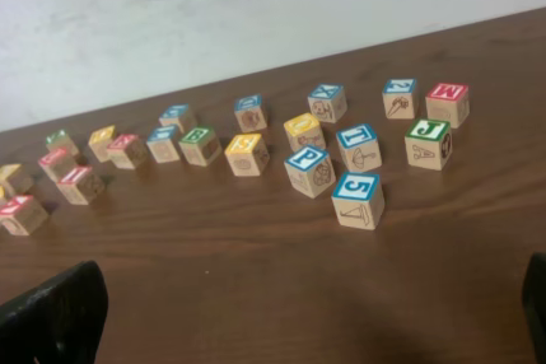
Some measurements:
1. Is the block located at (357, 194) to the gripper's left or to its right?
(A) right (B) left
(A)
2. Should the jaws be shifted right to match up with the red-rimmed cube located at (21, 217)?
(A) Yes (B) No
(B)
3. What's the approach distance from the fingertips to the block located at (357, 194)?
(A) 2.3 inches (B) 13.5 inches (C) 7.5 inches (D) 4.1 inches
(C)
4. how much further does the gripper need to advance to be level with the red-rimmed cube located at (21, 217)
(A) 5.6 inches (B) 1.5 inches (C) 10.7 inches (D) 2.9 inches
(C)
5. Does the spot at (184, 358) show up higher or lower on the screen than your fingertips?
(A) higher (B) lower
(B)
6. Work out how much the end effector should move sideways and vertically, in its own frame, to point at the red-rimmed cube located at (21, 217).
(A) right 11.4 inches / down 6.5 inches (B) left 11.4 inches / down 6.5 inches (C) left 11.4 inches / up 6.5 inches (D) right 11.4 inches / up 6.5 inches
(B)
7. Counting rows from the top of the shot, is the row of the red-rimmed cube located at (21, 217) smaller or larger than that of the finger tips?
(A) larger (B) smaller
(B)
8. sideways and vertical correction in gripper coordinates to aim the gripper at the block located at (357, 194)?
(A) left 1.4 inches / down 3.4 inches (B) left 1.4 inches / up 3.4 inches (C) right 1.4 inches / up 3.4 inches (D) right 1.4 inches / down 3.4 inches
(D)
